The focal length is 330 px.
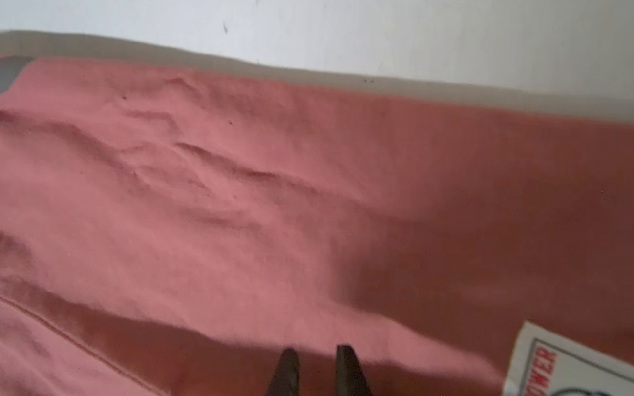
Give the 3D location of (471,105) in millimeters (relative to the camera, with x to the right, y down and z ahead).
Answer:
(42, -24, 88)

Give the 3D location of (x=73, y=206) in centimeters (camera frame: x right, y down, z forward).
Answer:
(-10.8, 0.3, 14.5)

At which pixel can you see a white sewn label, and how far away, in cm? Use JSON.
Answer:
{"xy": [612, 395], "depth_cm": 8.8}

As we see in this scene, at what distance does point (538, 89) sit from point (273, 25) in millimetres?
76

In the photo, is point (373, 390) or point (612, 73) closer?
point (612, 73)

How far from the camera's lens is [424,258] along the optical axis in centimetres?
10.1

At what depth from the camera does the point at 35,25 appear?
0.139 m

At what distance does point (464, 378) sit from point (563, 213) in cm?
5.3

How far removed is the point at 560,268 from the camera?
0.292ft

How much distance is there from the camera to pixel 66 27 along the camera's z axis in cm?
13.2

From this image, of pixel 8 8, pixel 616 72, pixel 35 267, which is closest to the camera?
pixel 616 72

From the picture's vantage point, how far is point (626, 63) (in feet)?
0.244

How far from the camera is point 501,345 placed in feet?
0.317

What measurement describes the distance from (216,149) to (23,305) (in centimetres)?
14.4

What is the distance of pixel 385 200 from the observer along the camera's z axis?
3.98 inches

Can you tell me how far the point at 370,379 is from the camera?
4.46 inches

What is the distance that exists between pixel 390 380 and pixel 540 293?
5.2 cm

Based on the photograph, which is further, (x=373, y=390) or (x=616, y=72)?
(x=373, y=390)
